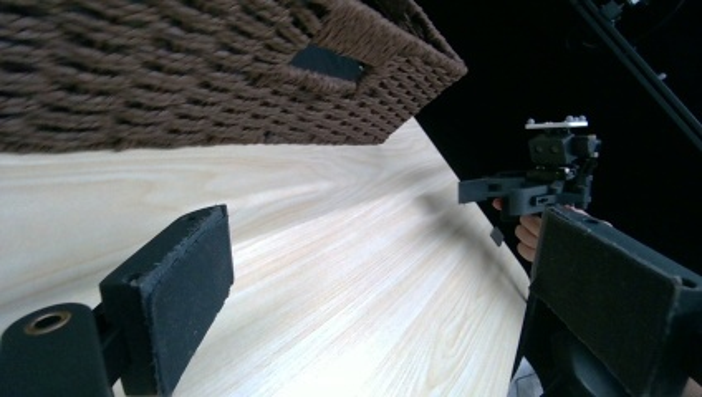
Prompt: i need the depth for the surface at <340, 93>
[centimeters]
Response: 26 centimeters.

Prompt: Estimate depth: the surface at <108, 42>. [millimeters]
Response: 128 millimeters.

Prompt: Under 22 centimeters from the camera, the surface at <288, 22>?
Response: Yes.

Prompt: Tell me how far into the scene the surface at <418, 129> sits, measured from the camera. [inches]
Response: 22 inches.

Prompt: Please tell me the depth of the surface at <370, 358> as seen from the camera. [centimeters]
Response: 22 centimeters.

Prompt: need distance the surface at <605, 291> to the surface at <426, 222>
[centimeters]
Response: 33 centimeters.

